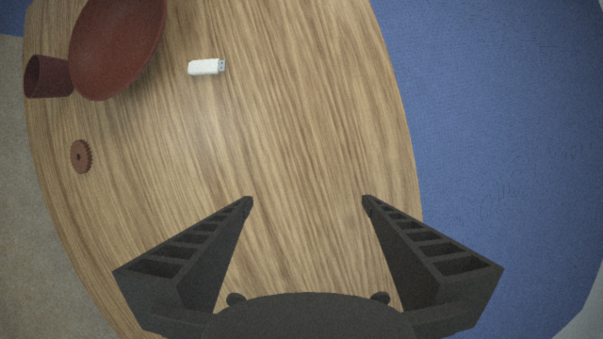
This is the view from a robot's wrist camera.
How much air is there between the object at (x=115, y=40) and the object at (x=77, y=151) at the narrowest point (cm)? 9.5
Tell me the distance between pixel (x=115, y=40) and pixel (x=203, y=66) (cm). 17.6
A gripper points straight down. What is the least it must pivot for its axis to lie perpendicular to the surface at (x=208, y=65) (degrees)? 1
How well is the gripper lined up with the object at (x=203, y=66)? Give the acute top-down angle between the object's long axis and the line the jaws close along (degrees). 3
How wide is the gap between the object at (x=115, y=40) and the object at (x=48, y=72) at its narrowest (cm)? 3.6
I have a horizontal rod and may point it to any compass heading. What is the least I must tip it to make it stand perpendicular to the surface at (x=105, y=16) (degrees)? 49
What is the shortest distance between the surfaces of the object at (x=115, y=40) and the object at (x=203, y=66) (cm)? 4.5
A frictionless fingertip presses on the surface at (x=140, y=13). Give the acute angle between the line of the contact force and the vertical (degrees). 5
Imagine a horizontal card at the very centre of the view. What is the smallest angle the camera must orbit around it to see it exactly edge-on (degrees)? 79
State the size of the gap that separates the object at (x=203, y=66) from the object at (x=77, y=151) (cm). 22.2
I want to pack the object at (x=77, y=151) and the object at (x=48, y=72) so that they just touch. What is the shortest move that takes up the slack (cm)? 8.5
